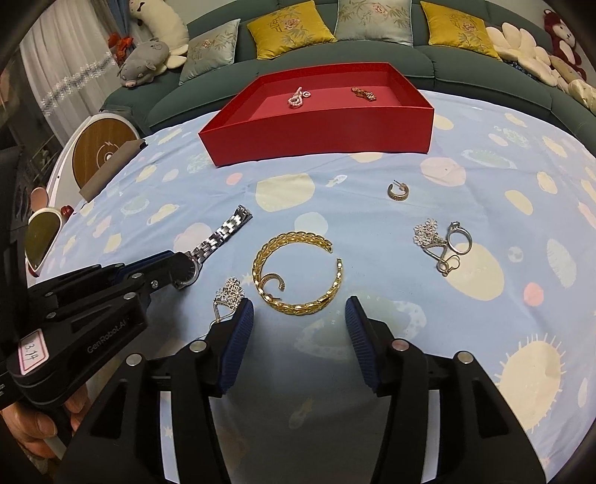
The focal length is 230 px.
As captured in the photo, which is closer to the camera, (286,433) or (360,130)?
(286,433)

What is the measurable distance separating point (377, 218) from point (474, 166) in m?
0.130

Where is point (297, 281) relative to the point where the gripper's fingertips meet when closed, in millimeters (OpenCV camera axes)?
(-1, -11, 14)

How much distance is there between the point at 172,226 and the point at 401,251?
0.683ft

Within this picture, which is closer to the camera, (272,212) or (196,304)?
(196,304)

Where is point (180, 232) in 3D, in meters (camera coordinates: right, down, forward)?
(-0.112, -0.008, 0.199)

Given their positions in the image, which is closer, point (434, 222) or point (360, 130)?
point (434, 222)

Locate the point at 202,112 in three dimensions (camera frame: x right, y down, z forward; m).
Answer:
(-0.442, -0.597, 0.880)

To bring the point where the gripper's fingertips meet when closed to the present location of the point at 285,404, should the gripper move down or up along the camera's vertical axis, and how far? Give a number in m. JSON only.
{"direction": "down", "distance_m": 0.050}

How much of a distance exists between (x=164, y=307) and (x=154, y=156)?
0.338m

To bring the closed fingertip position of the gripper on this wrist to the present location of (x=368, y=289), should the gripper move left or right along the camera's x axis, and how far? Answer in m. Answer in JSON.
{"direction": "right", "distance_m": 0.041}

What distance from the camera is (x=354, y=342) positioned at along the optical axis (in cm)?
10.1

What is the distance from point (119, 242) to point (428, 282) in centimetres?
31.4

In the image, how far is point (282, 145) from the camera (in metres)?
0.217

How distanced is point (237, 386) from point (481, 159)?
0.953ft

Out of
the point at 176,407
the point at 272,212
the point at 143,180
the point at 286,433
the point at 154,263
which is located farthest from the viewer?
the point at 143,180

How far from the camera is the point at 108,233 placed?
24.0 cm

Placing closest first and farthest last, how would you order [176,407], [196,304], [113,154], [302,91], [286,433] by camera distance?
1. [176,407]
2. [286,433]
3. [196,304]
4. [302,91]
5. [113,154]

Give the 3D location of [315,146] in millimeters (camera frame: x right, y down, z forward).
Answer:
(17, -93, 212)

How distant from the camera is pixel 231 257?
167 mm

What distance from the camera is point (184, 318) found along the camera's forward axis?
144mm

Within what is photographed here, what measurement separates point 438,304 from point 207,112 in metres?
1.111

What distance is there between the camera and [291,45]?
837mm

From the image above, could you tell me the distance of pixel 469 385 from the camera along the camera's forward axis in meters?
0.047

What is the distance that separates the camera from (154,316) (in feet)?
0.491

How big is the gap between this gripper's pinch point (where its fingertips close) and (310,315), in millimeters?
9

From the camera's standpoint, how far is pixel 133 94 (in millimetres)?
843
